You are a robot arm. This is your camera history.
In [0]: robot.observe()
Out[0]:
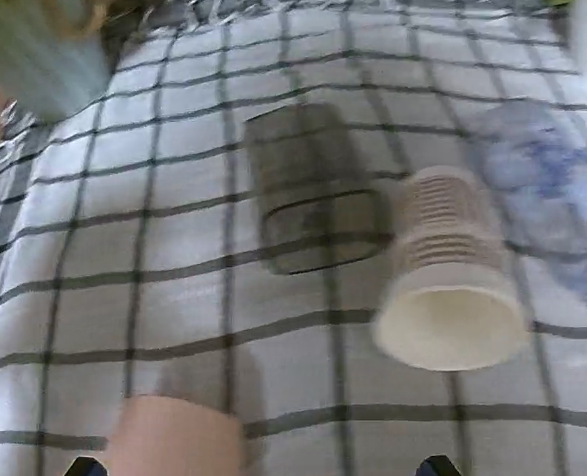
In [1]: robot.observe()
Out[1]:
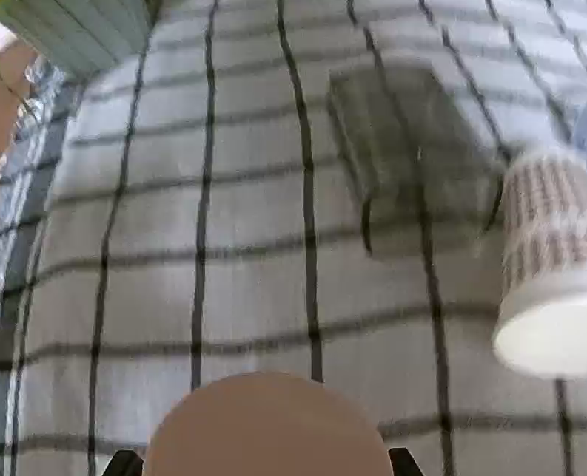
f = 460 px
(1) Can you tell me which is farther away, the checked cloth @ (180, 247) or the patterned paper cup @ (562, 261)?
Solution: the checked cloth
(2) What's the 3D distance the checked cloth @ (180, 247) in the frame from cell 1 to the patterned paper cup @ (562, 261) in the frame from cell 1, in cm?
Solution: approx. 19.3cm
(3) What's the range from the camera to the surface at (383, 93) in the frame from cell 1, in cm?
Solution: approx. 21.6cm
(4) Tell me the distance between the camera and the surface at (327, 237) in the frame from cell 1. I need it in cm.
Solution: approx. 24.0cm
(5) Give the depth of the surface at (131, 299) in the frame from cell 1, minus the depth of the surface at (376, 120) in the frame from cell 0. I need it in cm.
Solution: -9.8cm
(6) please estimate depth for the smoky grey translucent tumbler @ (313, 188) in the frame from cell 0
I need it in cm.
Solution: approx. 30.3cm
